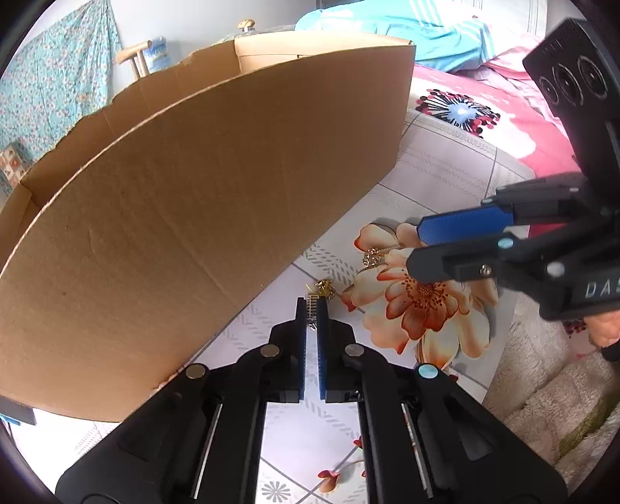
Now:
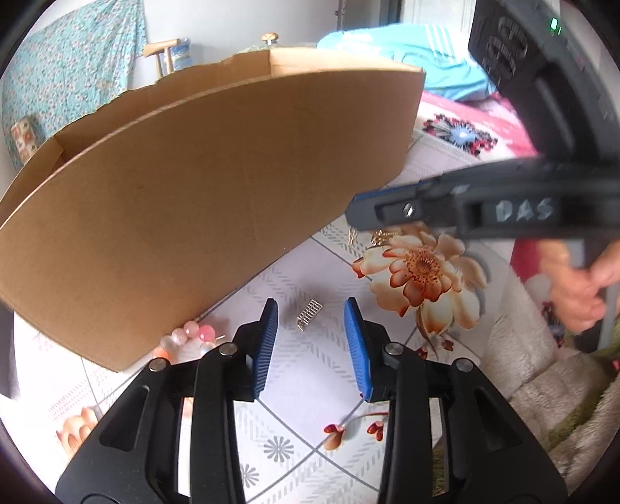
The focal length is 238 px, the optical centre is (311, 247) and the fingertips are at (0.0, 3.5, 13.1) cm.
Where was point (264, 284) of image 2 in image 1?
[244, 328]
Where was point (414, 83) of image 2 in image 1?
[403, 58]
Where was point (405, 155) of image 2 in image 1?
[398, 142]
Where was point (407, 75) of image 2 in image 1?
[394, 51]
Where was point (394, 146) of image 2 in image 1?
[388, 135]
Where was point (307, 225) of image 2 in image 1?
[287, 249]
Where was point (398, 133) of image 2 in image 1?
[390, 120]
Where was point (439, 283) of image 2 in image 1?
[443, 306]
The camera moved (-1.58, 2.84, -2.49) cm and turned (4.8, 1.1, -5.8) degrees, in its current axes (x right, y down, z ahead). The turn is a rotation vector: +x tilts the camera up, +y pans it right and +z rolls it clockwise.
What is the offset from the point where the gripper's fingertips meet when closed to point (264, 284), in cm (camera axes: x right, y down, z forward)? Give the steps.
In image 1: (244, 328)
Lens distortion: small
Corrected for the turn = (244, 328) rotated by (-4.8, -1.1, 5.8) degrees = (228, 344)
Shift in y = 344 - 284 = 60 px
Pixels from centre = 344 - 247 = 97 px
Depth = (focal length × move down - pixels from centre × move ahead) / shift = (238 × 2.84 - 97 × (-2.49)) / 60 = (675.92 - (-241.53)) / 60 = 917.45 / 60 = 15.3 cm
Right of the camera = (x - centre x) × depth / focal length = (264 - 311) × 15.3 / 238 = -3.0 cm
Down from the camera = (y - centre y) × depth / focal length = (284 - 247) × 15.3 / 238 = 2.4 cm
From the fingertips = (right, down, depth) - fingertips = (-3.0, 2.4, 15.3) - (0.0, 3.5, 13.1) = (-3.0, -1.1, 2.2) cm
Between the fingers? no
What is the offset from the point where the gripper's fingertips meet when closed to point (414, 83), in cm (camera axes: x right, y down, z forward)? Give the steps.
In image 1: (403, 58)
Lens distortion: too large to triangulate
Depth ≈ 13.4 cm
Right of the camera ≈ 7.7 cm
Down from the camera ≈ -12.2 cm
From the fingertips = (right, down, depth) - fingertips = (7.7, -12.2, 13.4) - (0.0, 3.5, 13.1) = (7.7, -15.7, 0.3) cm
Between the fingers? no
